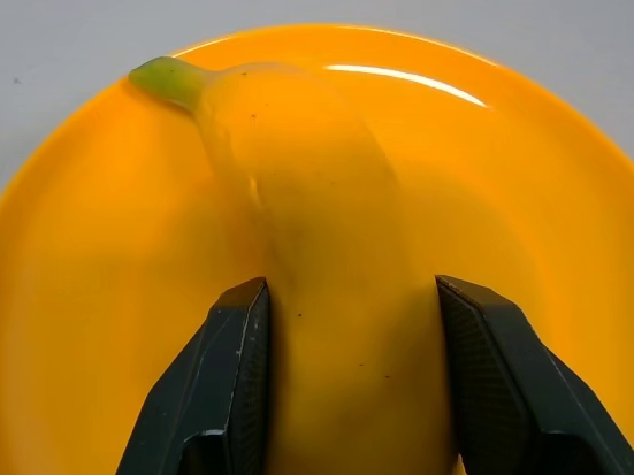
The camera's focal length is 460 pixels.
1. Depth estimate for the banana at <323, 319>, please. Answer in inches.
~3.3 inches
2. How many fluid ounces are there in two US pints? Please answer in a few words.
32 US fluid ounces
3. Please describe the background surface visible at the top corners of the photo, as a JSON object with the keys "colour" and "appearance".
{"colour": "grey", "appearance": "plain and mostly smooth"}
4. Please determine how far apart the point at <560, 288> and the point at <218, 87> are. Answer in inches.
~4.5 inches
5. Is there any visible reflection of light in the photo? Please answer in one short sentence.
Yes, a bright white streak of reflected light is visible near the upper rim of the orange dish.
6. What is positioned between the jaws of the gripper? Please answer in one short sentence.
A yellow banana is positioned between the two dark jaws.
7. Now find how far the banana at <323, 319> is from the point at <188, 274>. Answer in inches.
~2.2 inches
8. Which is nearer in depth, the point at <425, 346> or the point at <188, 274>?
the point at <425, 346>
